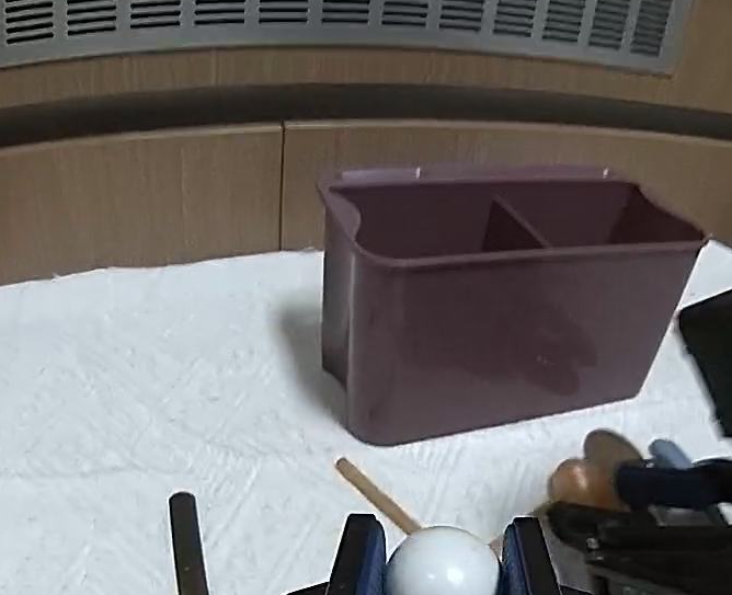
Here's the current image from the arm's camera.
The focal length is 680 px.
(1) am i right that pixel column 346, row 192 is further from camera than pixel column 253, row 92
Solution: No
(2) Depth of pixel column 644, row 256 from the viewer in millimetres?
Solution: About 303 millimetres
(3) What's the range from the camera to pixel column 269, row 504 in millimetres?
Solution: About 287 millimetres
(4) Need the farther of pixel column 549, row 138 and pixel column 48, row 4 from the camera.
Solution: Pixel column 549, row 138
(5) What distance is pixel column 675, row 548 from the camera at in millimetres?
Solution: About 185 millimetres
(6) Let me check the distance from pixel column 269, row 504 to pixel column 644, row 256. Measure in millimetres.
Solution: About 210 millimetres
